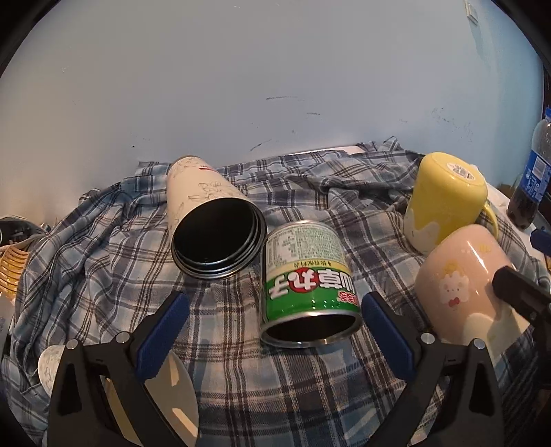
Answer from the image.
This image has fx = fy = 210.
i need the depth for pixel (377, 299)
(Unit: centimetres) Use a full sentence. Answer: The range from the camera to pixel (377, 299) is 9.5 cm.
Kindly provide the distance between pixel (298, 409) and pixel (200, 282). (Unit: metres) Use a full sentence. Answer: The actual distance between pixel (298, 409) and pixel (200, 282) is close to 0.139 m.
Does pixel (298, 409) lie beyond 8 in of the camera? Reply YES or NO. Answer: NO.
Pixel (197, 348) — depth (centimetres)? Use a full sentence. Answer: Pixel (197, 348) is at a depth of 14.2 cm.
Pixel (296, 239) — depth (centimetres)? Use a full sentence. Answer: Along the camera's viewing axis, pixel (296, 239) is 13.5 cm out.
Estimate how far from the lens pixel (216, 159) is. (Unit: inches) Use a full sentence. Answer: The camera sees pixel (216, 159) at a depth of 13.7 in.
